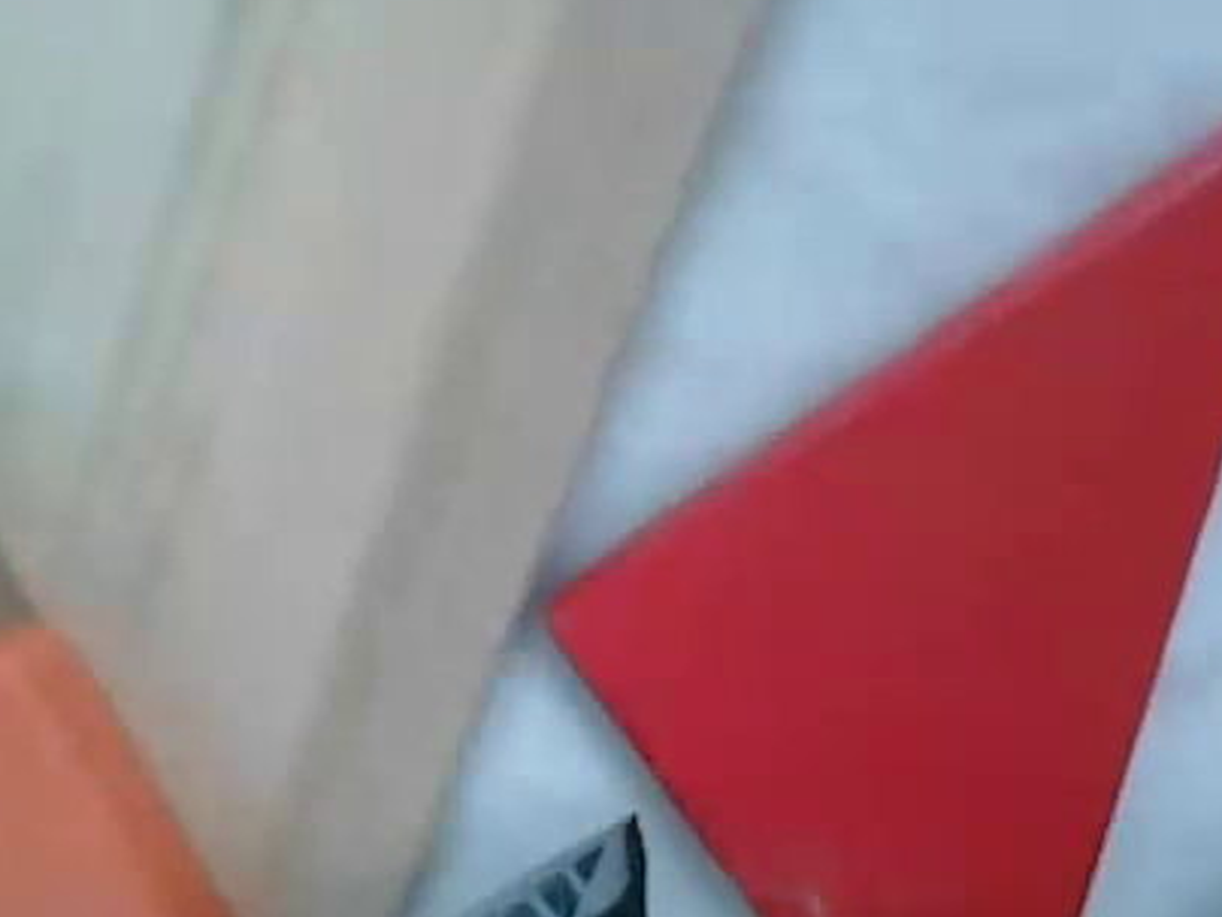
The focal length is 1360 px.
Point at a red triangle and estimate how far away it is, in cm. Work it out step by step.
Position in the image: (966, 631)
Edges: (685, 499), (1164, 649)
Span in pixels = sqrt((1164 - 685)**2 + (649 - 499)**2) = 502 px
Actual span ~ 4.1 cm
Depth = focal length * actual span / span in pixels = 1360 * 4.1 / 502 = 11.1 cm
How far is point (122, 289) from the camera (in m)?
0.109
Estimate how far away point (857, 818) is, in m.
0.116
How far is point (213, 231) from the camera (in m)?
0.108
